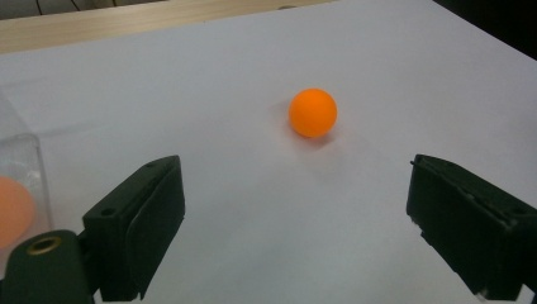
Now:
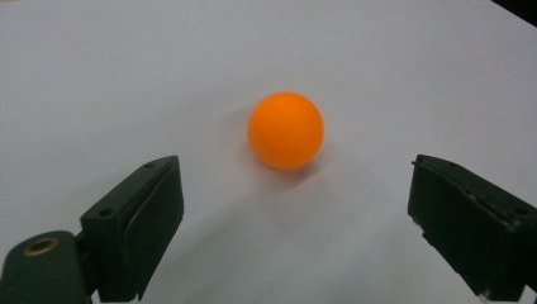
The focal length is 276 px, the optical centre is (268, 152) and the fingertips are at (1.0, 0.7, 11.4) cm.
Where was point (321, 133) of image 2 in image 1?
[335, 115]
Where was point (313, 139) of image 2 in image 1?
[330, 119]
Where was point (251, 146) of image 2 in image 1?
[291, 122]
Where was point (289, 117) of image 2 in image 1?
[316, 103]
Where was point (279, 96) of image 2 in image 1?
[309, 91]
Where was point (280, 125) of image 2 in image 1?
[311, 108]
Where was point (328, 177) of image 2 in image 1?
[341, 145]
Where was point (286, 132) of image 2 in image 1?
[314, 112]
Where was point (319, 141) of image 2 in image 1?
[334, 120]
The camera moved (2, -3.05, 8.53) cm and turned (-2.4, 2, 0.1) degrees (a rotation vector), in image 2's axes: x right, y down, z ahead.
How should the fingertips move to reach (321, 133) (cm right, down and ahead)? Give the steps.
Match in image 1: (335, 115)
Lens distortion: small
With the camera's turn undone = (335, 115) rotated by (2.4, -2, -0.1) degrees = (325, 103)
Shift in y = 103 − 133 = -30 px
Pixels from centre = 103 − 152 = -49 px
Depth = (focal length × move down − pixels from centre × move ahead) ÷ shift = (276 × (-3.05) − (-49) × 8.53) ÷ (-30) = (-841.8 − (-417.97)) ÷ (-30) = -423.83 ÷ (-30) = 14.1 cm
Right of the camera = (x − centre x) × depth ÷ focal length = (321 − 268) × 14.1 ÷ 276 = 2.7 cm
Down from the camera = (y − centre y) × depth ÷ focal length = (133 − 152) × 14.1 ÷ 276 = -1.0 cm
Offset = (right, down, depth) − fingertips = (2.7, -1.0, 14.1) − (1.0, 0.7, 11.4) = (1.7, -1.7, 2.7) cm
Would closing now pinch that exact spot? no
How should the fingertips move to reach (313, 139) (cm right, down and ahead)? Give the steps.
Match in image 1: (330, 119)
Lens distortion: small
With the camera's turn undone = (330, 119) rotated by (2.4, -2, -0.1) degrees = (320, 107)
Shift in y = 107 − 139 = -32 px
Pixels from centre = 107 − 152 = -45 px
Depth = (focal length × move down − pixels from centre × move ahead) ÷ shift = (276 × (-3.05) − (-45) × 8.53) ÷ (-32) = (-841.8 − (-383.85)) ÷ (-32) = -457.95 ÷ (-32) = 14.3 cm
Right of the camera = (x − centre x) × depth ÷ focal length = (313 − 268) × 14.3 ÷ 276 = 2.3 cm
Down from the camera = (y − centre y) × depth ÷ focal length = (139 − 152) × 14.3 ÷ 276 = -0.7 cm
Offset = (right, down, depth) − fingertips = (2.3, -0.7, 14.3) − (1.0, 0.7, 11.4) = (1.3, -1.4, 2.9) cm
Would closing now pinch that exact spot? no
